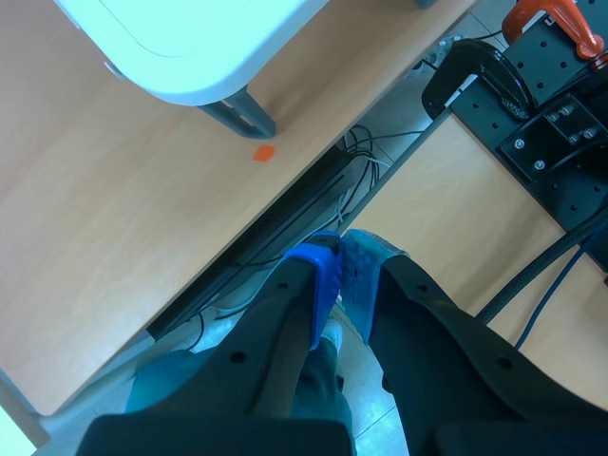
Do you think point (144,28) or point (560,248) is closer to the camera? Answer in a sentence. I'd say point (144,28).
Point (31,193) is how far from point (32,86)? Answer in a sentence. The distance is about 142 mm.
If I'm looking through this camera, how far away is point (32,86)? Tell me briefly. About 494 mm from the camera.
